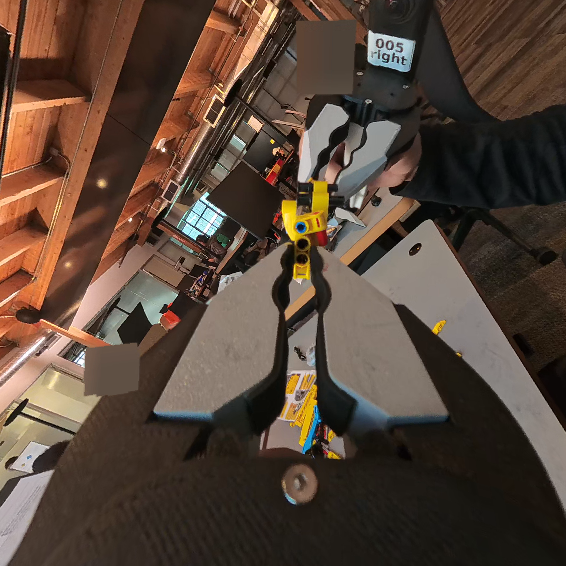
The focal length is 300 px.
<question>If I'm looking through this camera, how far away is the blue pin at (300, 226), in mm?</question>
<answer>135 millimetres</answer>
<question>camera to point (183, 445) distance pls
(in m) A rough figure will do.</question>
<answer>0.06 metres</answer>
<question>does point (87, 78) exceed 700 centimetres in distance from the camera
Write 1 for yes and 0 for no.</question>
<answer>0</answer>
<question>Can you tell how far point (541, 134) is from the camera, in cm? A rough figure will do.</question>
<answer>30 centimetres</answer>
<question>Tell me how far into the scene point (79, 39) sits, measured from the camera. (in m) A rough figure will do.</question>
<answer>3.48 metres</answer>
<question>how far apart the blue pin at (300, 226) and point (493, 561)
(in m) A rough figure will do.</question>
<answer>0.12 metres</answer>
